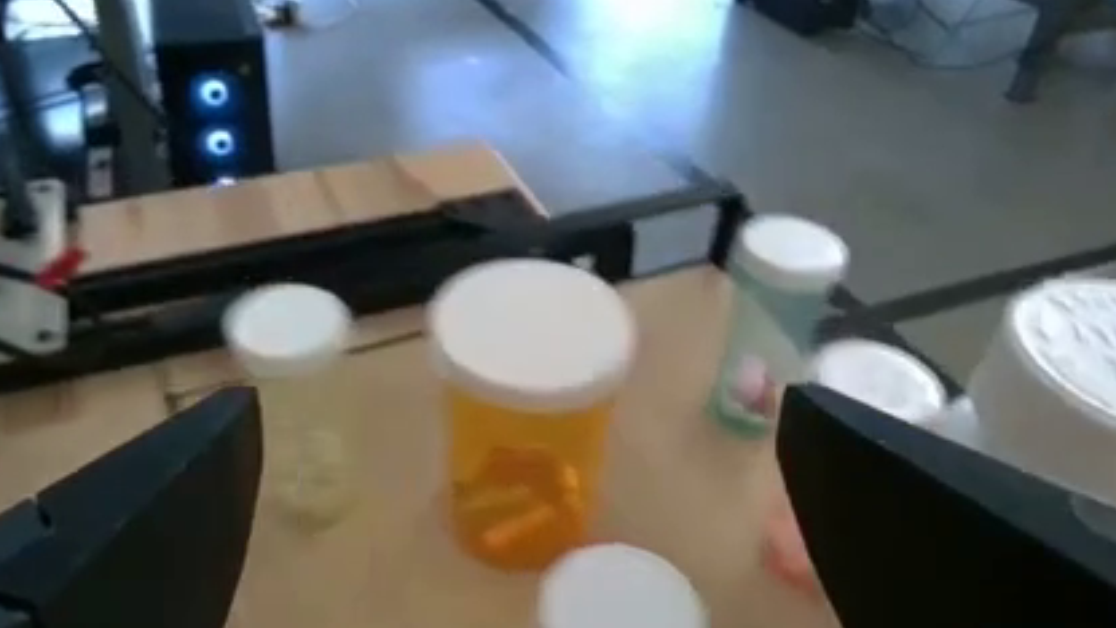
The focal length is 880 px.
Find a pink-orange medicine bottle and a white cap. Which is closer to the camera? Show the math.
Pink-orange medicine bottle: at (621, 615), depth ~ 13.7 cm
White cap: at (532, 328), depth ~ 18.9 cm
Comparison: 13.7 < 18.9
Closer to the camera: pink-orange medicine bottle
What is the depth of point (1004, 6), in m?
3.269
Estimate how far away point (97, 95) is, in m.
2.304
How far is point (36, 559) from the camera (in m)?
0.064
